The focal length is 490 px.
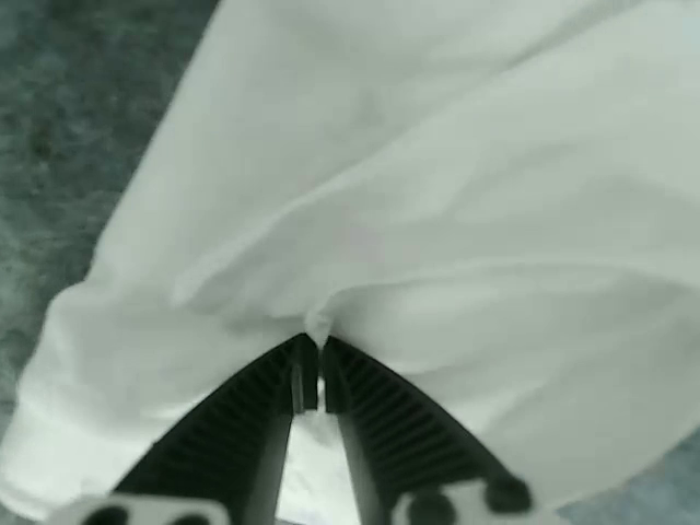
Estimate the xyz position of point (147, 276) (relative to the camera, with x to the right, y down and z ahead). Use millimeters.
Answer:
(-55, 3, 134)

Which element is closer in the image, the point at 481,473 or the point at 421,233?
the point at 481,473

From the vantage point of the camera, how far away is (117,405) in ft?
0.49

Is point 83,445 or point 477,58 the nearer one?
point 477,58

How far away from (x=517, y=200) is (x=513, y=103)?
2.6 centimetres

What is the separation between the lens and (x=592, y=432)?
16.8 cm

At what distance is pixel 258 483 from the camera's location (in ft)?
0.34

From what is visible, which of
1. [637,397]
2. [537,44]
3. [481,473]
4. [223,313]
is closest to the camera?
[481,473]

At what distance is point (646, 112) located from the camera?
0.13 m

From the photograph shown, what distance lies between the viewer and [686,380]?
0.16 meters

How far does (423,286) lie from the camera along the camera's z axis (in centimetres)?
14.2

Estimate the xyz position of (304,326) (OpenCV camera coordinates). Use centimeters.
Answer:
(-1.3, 1.9, 14.6)

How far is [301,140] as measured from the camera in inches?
4.96

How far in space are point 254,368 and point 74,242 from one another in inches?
2.16

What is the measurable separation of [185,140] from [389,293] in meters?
0.07

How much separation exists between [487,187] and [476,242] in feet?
0.05

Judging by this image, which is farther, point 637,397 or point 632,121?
point 637,397

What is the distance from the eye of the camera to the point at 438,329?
0.15 m

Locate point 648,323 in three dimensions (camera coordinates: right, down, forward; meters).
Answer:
(0.093, 0.019, 0.154)

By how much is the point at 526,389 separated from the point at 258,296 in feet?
0.30

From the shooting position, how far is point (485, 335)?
150 mm

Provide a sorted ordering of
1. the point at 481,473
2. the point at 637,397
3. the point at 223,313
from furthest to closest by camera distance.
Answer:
1. the point at 637,397
2. the point at 223,313
3. the point at 481,473

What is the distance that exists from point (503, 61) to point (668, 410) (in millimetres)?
129
